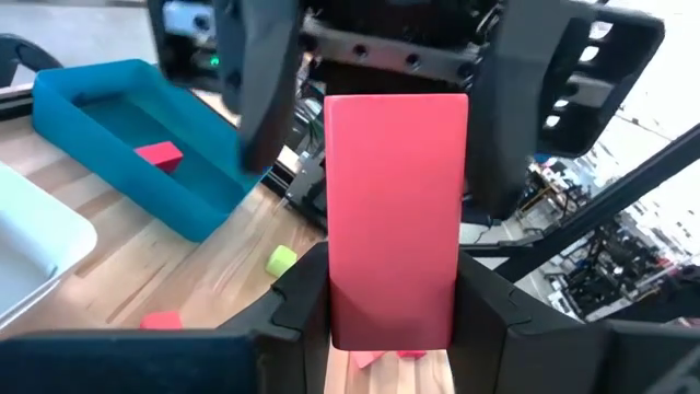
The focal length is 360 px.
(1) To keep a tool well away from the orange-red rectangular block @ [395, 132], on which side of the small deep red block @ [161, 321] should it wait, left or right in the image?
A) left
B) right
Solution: A
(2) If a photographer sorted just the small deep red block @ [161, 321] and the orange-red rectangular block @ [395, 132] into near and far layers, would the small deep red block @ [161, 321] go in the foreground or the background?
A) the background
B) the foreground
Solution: A
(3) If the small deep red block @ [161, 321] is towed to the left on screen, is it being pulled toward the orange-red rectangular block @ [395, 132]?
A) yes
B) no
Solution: B
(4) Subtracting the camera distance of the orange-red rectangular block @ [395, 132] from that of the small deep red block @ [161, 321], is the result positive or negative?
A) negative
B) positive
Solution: B
